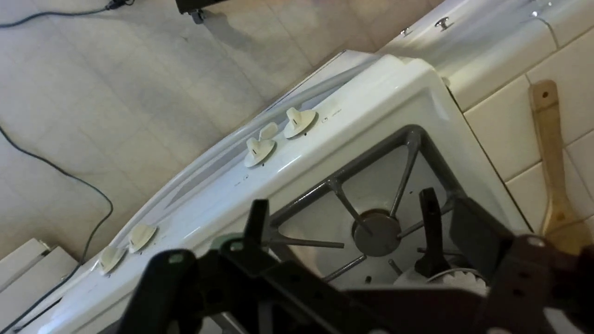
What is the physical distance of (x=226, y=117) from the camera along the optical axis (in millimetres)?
1383

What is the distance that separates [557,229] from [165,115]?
1.33 m

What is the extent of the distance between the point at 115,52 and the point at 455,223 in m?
1.47

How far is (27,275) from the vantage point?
1465 mm

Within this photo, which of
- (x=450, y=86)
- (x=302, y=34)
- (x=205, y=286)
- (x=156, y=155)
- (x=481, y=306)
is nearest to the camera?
(x=481, y=306)

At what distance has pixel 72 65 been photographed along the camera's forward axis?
4.404 ft

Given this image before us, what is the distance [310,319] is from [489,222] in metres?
0.09

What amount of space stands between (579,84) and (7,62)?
1.79 metres

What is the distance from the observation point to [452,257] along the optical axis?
49.9 centimetres

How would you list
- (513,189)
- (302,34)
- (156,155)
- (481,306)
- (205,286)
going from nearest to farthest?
(481,306) < (205,286) < (513,189) < (302,34) < (156,155)

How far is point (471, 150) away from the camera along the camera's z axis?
0.42 metres

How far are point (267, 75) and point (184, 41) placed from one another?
335 millimetres

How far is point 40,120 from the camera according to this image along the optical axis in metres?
1.43

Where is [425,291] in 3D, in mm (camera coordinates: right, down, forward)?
(35, 34, 96)

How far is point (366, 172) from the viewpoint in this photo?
46.4 cm

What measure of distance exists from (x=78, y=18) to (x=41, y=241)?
1.06 m

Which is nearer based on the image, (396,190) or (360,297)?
(360,297)

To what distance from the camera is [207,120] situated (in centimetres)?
139.5

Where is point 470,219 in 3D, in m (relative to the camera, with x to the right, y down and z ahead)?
(0.072, 0.021, 0.142)

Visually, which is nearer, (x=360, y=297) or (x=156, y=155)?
(x=360, y=297)

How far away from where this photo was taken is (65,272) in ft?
5.20

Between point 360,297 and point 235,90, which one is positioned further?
point 235,90

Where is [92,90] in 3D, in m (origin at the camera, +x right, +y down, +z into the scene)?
(-0.835, -0.321, 1.374)
